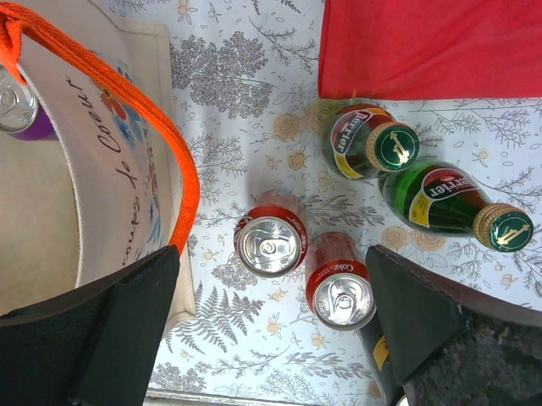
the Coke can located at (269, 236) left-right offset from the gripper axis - left by 0.3 centimetres
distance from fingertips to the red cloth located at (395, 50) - 28.2 centimetres
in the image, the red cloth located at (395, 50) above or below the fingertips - above
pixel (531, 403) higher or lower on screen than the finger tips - lower
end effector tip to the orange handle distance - 14.6 centimetres
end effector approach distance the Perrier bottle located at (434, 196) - 8.5 centimetres
